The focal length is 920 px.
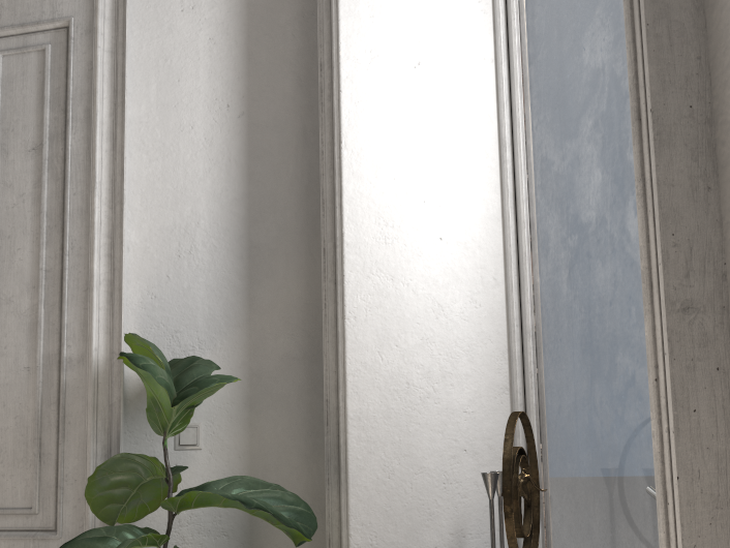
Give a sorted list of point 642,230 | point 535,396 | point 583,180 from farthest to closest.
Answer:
point 535,396 → point 583,180 → point 642,230

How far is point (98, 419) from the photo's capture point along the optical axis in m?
2.68

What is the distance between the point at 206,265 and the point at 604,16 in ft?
4.54

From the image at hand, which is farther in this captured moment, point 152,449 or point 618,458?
point 152,449

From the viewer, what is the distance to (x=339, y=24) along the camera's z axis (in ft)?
8.70

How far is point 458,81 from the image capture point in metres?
2.67

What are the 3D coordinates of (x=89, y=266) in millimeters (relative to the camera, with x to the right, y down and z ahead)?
(-832, -23, 2771)

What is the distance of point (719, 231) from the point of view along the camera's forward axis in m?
0.61

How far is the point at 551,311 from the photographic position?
235 centimetres

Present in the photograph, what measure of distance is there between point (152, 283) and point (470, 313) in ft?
3.20

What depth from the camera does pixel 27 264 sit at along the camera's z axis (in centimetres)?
286

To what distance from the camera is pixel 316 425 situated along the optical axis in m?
2.78

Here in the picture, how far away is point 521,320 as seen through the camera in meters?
2.52

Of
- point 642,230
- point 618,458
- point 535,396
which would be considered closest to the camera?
point 642,230

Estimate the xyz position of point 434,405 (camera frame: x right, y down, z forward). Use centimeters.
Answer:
(19, 36, 248)

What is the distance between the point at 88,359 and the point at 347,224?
89 cm

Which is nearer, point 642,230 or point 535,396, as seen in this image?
point 642,230

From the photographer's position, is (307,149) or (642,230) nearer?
(642,230)

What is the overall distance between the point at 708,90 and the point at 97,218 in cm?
240

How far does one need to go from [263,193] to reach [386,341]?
70cm

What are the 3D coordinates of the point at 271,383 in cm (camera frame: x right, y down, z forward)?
(-29, 33, 279)

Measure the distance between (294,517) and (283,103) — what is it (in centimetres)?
134

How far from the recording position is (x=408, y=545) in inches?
94.2
